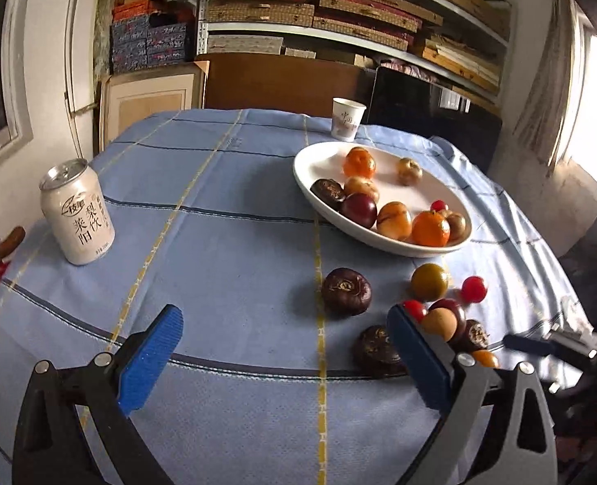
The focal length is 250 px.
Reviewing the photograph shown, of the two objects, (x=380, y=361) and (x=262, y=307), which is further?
(x=262, y=307)

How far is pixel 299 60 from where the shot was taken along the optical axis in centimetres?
103.0

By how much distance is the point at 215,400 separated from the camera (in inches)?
5.19

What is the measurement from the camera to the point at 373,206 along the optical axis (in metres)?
0.248

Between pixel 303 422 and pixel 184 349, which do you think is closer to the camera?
pixel 303 422

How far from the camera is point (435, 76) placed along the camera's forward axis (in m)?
1.151

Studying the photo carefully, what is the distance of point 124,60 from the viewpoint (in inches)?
35.70

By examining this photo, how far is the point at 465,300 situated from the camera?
0.226m

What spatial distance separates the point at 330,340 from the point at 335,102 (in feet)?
1.521

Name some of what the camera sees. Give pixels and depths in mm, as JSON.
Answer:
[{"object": "white plate", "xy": [308, 165], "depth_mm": 338}, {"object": "tabletop", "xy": [223, 271], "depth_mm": 212}]

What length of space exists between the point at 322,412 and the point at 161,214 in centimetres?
24.9

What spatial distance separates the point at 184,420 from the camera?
11.6cm

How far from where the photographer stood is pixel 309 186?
0.980 ft

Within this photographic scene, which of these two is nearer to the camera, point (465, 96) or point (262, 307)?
point (262, 307)

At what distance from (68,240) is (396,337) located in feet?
0.845

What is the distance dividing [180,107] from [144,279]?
121.0cm

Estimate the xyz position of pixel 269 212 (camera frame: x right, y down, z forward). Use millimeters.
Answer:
(-33, -34, 281)

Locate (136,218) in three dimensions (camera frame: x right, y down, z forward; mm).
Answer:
(-181, -26, 239)
